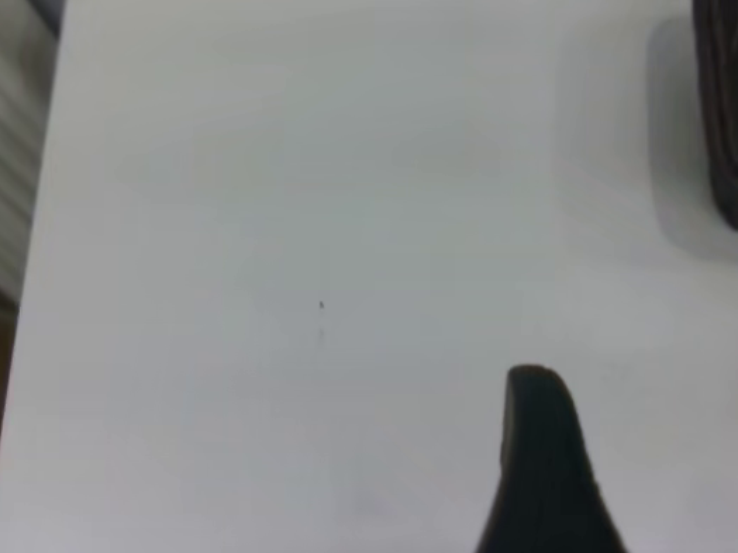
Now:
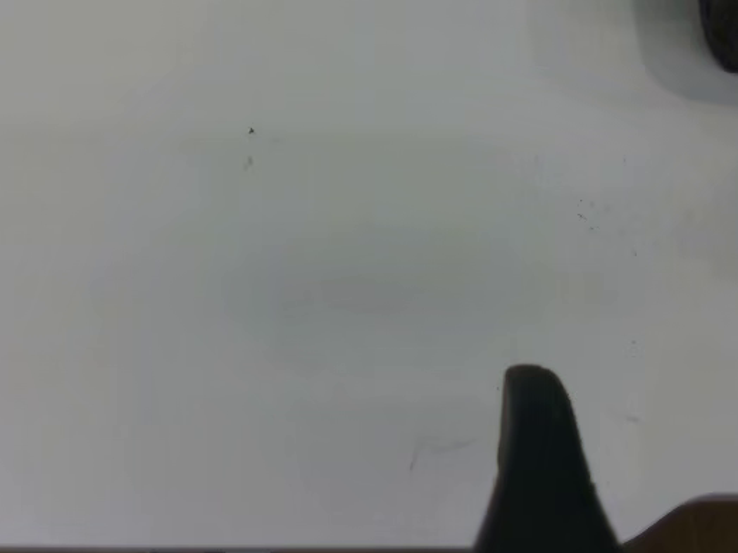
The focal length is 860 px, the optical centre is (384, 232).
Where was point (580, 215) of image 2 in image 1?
[604, 374]
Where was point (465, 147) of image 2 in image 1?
[503, 311]
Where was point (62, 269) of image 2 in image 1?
[176, 440]
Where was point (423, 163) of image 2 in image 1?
[467, 329]
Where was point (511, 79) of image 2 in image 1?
[542, 243]
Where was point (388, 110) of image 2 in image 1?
[435, 278]
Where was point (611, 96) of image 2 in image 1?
[630, 256]
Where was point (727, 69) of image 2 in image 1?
[734, 227]
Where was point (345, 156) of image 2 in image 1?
[401, 325]
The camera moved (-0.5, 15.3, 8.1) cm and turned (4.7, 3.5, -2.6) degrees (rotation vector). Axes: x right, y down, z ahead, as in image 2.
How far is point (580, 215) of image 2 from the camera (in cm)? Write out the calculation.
In image 1: (604, 374)
Lens distortion: small
Corrected for the turn = (604, 374) rotated by (-4.7, -3.5, 2.6) degrees = (544, 454)
Disparity in y = 454 - 215 = 239 px
Pixels from centre = 454 - 232 = 222 px
Depth = (focal length * move down - pixels from centre * move ahead) / disparity = (860 * 15.3 - 222 * 8.1) / 239 = (13158 - 1798.2) / 239 = 11359.8 / 239 = 47.5 cm
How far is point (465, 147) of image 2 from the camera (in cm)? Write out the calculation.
In image 1: (503, 311)
Lens distortion: small
Corrected for the turn = (503, 311) rotated by (-4.7, -3.5, 2.6) degrees = (446, 386)
Disparity in y = 386 - 147 = 239 px
Pixels from centre = 386 - 232 = 154 px
Depth = (focal length * move down - pixels from centre * move ahead) / disparity = (860 * 15.3 - 154 * 8.1) / 239 = (13158 - 1247.4) / 239 = 11910.6 / 239 = 49.8 cm
